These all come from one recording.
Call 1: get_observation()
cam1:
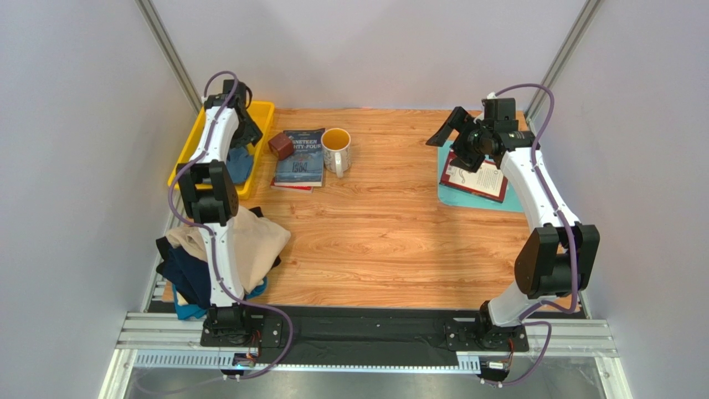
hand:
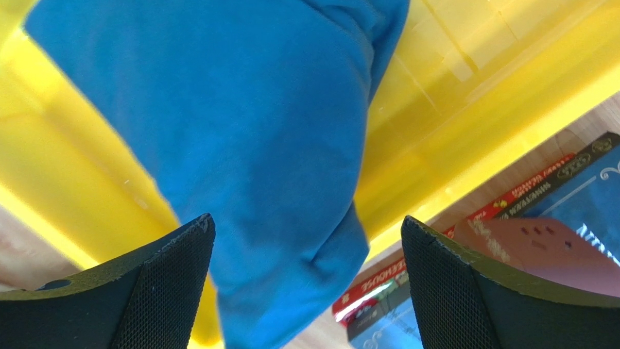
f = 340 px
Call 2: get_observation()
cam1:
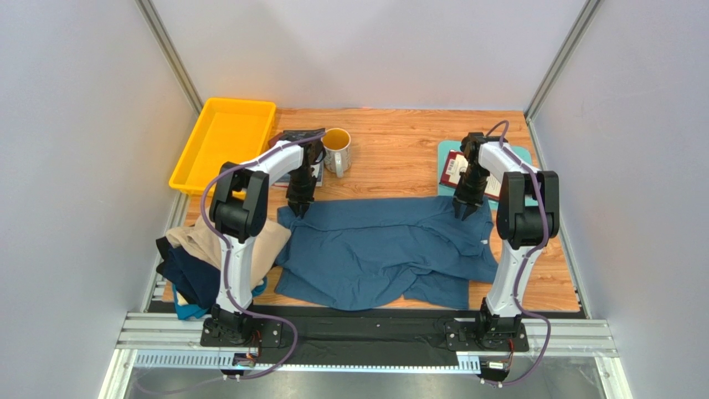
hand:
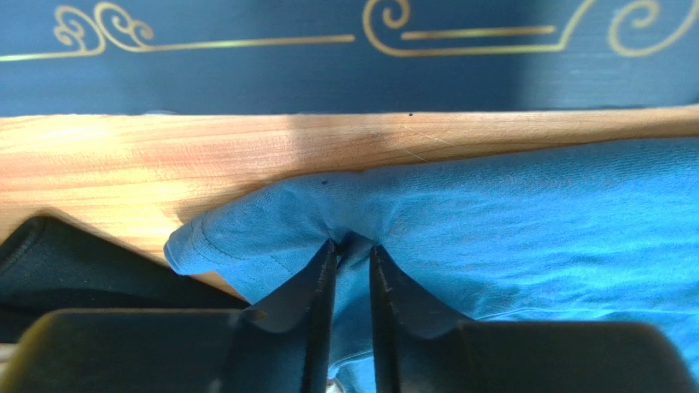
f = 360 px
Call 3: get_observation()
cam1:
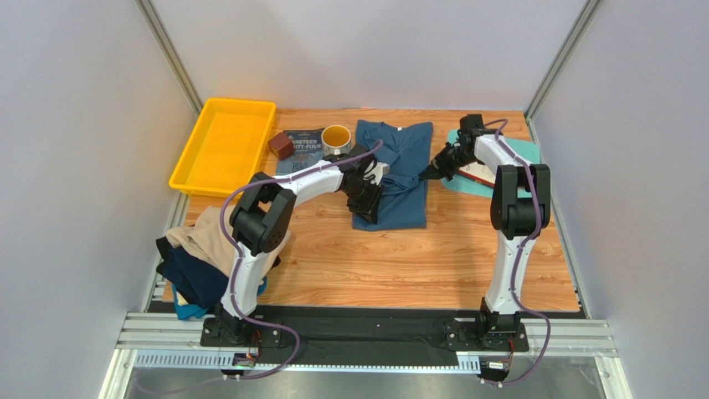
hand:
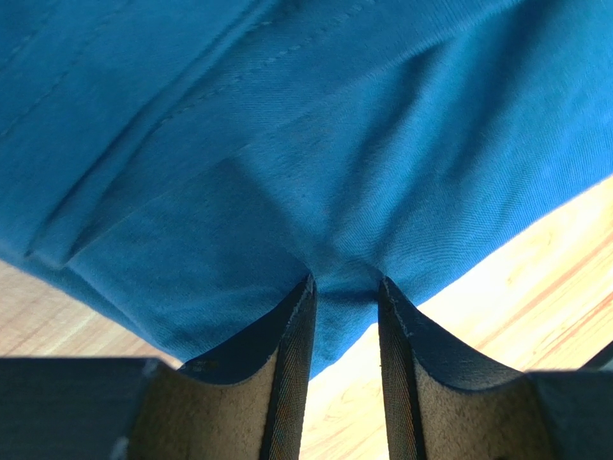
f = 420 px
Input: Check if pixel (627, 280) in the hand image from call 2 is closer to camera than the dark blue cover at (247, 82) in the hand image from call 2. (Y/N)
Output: N
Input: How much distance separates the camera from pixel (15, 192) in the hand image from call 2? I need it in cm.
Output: Somewhere near 14.0 cm.
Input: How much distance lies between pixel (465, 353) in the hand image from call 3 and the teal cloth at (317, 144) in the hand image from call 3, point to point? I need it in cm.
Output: Roughly 7.6 cm in a straight line.
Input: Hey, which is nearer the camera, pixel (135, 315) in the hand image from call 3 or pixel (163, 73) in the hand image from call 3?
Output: Pixel (163, 73) in the hand image from call 3 is closer.
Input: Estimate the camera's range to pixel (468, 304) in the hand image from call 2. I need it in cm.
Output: Approximately 15.7 cm.
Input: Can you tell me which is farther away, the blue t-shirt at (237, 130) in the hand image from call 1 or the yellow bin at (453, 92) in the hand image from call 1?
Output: The yellow bin, by depth.
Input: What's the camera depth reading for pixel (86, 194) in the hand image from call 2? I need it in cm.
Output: It's 13.7 cm away.
